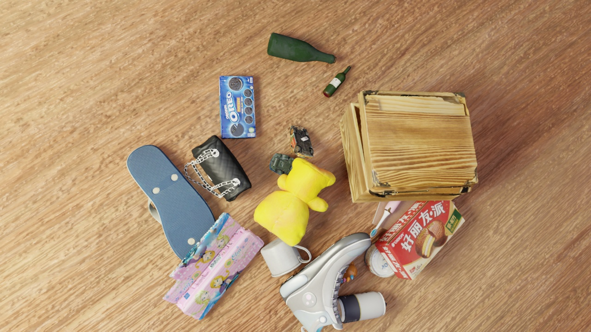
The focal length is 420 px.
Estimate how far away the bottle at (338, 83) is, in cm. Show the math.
Opposite edges: (350, 66), (324, 96)
True span across the line of sight ≈ 10.1 cm
Apparent span = √((350 - 324)² + (96 - 66)²) = 40 px
Depth = focal length · true span / apparent span = 420 · 10.1 / 40 = 106.0 cm
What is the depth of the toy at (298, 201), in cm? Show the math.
Opposite edges: (322, 168), (273, 234)
True span across the line of sight ≈ 18.6 cm
Apparent span = √((322 - 273)² + (234 - 168)²) = 82 px
Depth = focal length · true span / apparent span = 420 · 18.6 / 82 = 95.3 cm
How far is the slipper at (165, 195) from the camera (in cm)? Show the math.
Opposite edges: (143, 145), (197, 242)
True span across the line of sight ≈ 25.1 cm
Apparent span = √((197 - 143)² + (242 - 145)²) = 111 px
Depth = focal length · true span / apparent span = 420 · 25.1 / 111 = 95.0 cm
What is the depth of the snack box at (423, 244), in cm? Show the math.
Opposite edges: (389, 266), (452, 202)
True span across the line of sight ≈ 22.9 cm
Apparent span = √((452 - 389)² + (266 - 202)²) = 90 px
Depth = focal length · true span / apparent span = 420 · 22.9 / 90 = 106.9 cm
